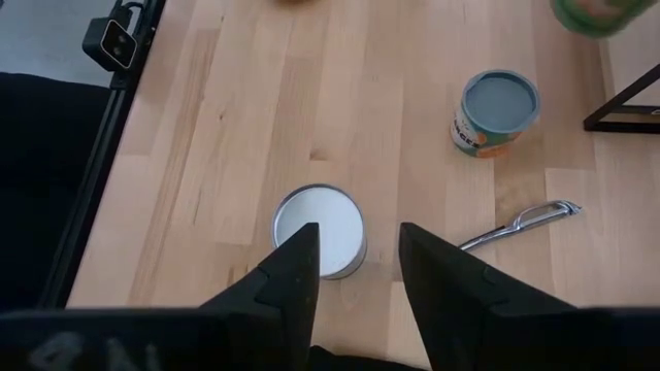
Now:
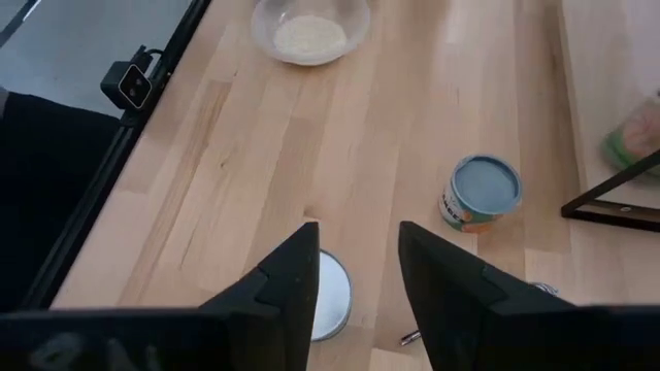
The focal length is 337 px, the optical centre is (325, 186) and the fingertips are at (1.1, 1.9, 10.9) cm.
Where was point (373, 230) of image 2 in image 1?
[383, 165]
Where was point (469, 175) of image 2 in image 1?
[482, 95]
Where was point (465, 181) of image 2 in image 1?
[477, 102]
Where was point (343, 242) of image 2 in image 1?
[353, 181]
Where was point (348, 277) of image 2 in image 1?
[360, 212]
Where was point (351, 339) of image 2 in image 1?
[369, 275]
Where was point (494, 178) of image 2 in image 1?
[509, 94]
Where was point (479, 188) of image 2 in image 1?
[492, 106]
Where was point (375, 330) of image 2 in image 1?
[394, 265]
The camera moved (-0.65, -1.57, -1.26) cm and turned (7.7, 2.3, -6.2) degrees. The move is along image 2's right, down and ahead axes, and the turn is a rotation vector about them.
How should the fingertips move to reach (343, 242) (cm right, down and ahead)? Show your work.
Match in image 1: (353, 181)
Lens distortion: small
With the camera's turn undone = (353, 181) rotated by (-7.7, -2.3, 6.2) degrees = (338, 229)
Disparity in y = 229 - 242 = -13 px
Pixels from centre = 229 - 186 = 43 px
Depth = (focal length * move down - pixels from centre * move ahead) / disparity = (337 * (-1.57) - 43 * (-1.26)) / (-13) = (-529.09 - (-54.18)) / (-13) = -474.91 / (-13) = 36.5 cm
Right of the camera = (x - centre x) * depth / focal length = (343 - 325) * 36.5 / 337 = 1.9 cm
Down from the camera = (y - centre y) * depth / focal length = (242 - 186) * 36.5 / 337 = 6.1 cm
From the fingertips = (right, down, depth) - fingertips = (1.9, 6.1, 36.5) - (1.1, 1.9, 10.9) = (0.8, 4.2, 25.6) cm
Would the fingertips close on that exact spot? no
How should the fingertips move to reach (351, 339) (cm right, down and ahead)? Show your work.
Match in image 1: (369, 275)
Lens distortion: small, but the shift is too small to rely on once the turn is undone
Estimated depth ≈ 31.7 cm
Right of the camera = (x - centre x) * depth / focal length = (351 - 325) * 31.7 / 337 = 2.4 cm
Down from the camera = (y - centre y) * depth / focal length = (339 - 186) * 31.7 / 337 = 14.4 cm
From the fingertips = (right, down, depth) - fingertips = (2.4, 14.4, 31.7) - (1.1, 1.9, 10.9) = (1.3, 12.5, 20.8) cm
Would the fingertips close on that exact spot? no
